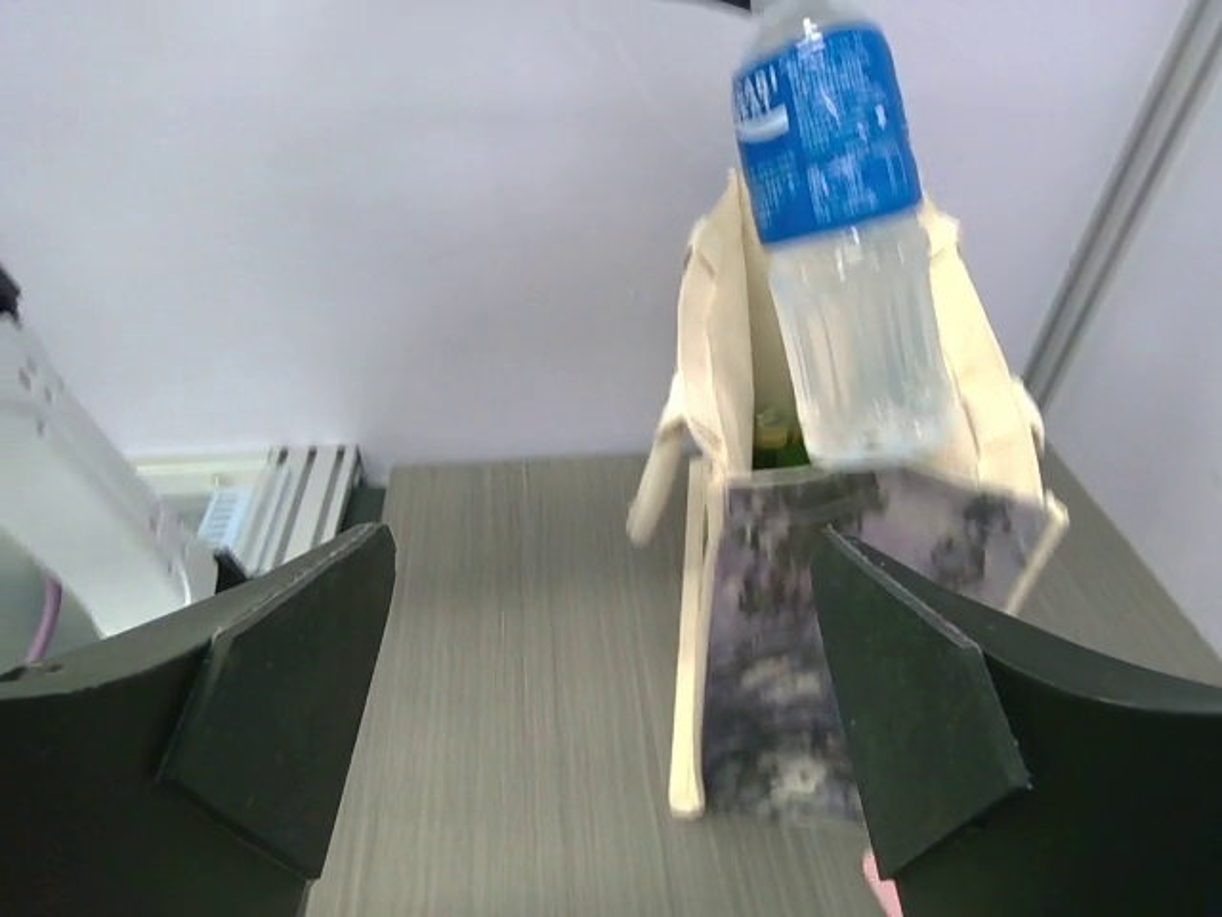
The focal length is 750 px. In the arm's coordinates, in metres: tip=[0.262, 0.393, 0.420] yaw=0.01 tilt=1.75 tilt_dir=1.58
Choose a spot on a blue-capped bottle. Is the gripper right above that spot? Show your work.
Blue-capped bottle: pixel (821, 123)
Going straight down, the gripper lands: below the picture
Gap right in the picture ~ 0.079 m
Gap up in the picture ~ 0.186 m
Picture right, in the arm's axes = (cos(yaw), sin(yaw)) = (cos(0.01), sin(0.01)) = (1.000, 0.010)
Picture up, in the arm's axes = (-sin(yaw), cos(yaw)) = (-0.010, 1.000)
Move = gap right * picture right + gap up * picture up = 0.079 * (1.000, 0.010) + 0.186 * (-0.010, 1.000) = (0.077, 0.187) m
Goal = tip + move = (0.262, 0.393) + (0.077, 0.187) = (0.339, 0.580) m
Distance to move = sqrt(0.077**2 + 0.187**2) = 0.202 m
Lined up (within 0.02 m)? 0.202 >= 0.02, so no
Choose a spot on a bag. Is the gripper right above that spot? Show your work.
Bag: pixel (969, 516)
Going straight down, the gripper lands: below the picture
Gap right in the picture ~ 0.161 m
Gap up in the picture ~ 0.128 m
Picture right, in the arm's axes = (cos(yaw), sin(yaw)) = (cos(0.01), sin(0.01)) = (1.000, 0.010)
Picture up, in the arm's axes = (-sin(yaw), cos(yaw)) = (-0.010, 1.000)
Move = gap right * picture right + gap up * picture up = 0.161 * (1.000, 0.010) + 0.128 * (-0.010, 1.000) = (0.160, 0.130) m
Goal = tip + move = (0.262, 0.393) + (0.160, 0.130) = (0.422, 0.523) m
Distance to move = sqrt(0.160**2 + 0.130**2) = 0.206 m
Lined up (within 0.02 m)? 0.206 >= 0.02, so no
